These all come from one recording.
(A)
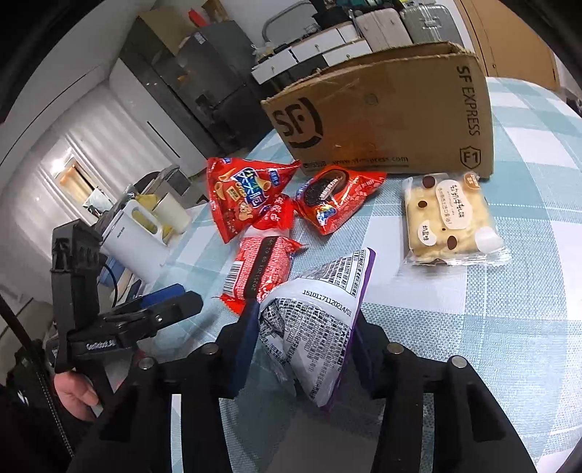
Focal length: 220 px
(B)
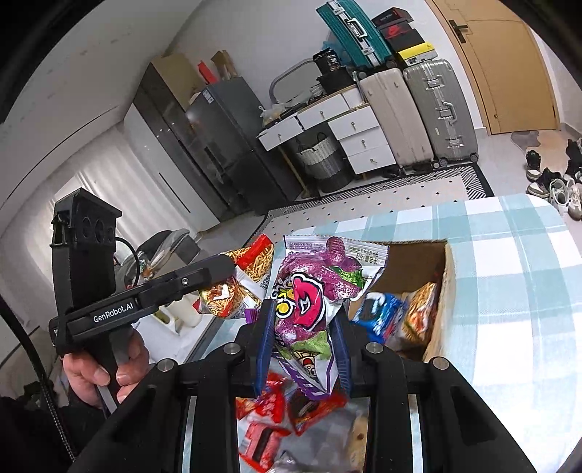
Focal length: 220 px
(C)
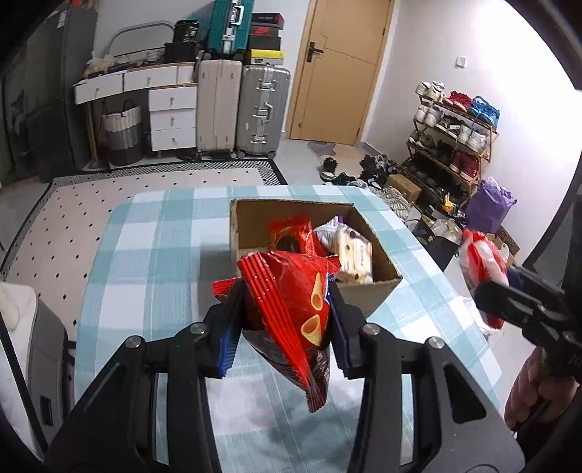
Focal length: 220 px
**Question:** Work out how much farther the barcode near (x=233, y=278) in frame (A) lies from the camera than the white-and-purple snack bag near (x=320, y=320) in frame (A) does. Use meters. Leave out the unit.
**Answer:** 0.091

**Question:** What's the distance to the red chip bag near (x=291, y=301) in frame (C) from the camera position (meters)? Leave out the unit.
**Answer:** 0.089

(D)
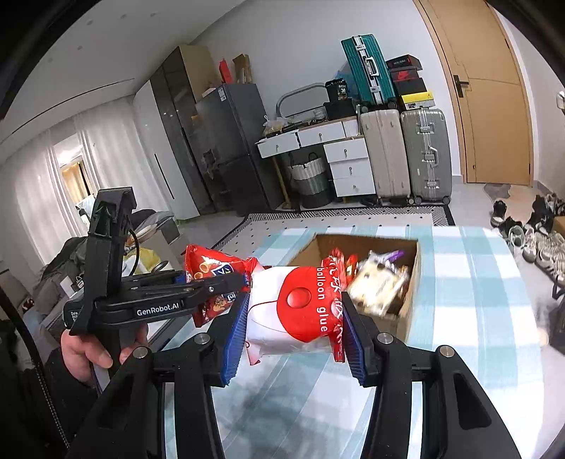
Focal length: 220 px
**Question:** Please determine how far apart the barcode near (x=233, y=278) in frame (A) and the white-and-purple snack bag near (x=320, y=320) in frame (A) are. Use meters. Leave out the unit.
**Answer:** 0.115

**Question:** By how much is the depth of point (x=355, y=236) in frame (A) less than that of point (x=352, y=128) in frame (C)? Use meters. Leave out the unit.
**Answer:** 2.558

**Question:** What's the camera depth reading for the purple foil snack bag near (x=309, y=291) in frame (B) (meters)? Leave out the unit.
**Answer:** 0.115

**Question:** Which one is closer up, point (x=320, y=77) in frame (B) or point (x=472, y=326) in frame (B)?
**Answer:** point (x=472, y=326) in frame (B)

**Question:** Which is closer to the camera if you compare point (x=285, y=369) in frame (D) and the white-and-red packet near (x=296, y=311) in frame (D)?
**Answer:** white-and-red packet near (x=296, y=311) in frame (D)

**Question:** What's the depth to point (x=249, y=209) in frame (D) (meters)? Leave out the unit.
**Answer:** 2.633

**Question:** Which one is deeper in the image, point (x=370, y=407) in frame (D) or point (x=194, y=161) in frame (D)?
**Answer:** point (x=194, y=161) in frame (D)

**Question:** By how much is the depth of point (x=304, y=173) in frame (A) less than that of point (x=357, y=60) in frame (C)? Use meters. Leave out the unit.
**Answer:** 1.784

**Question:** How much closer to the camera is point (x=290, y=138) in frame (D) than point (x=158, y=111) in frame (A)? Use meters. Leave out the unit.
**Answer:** 0.393

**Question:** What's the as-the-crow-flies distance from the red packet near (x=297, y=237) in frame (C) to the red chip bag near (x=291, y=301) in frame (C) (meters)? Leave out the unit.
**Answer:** 0.219

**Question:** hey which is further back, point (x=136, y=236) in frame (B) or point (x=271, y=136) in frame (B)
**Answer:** point (x=136, y=236) in frame (B)

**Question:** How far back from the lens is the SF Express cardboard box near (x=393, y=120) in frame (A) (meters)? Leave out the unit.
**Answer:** 0.151

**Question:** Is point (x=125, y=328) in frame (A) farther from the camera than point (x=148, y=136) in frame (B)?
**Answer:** No.

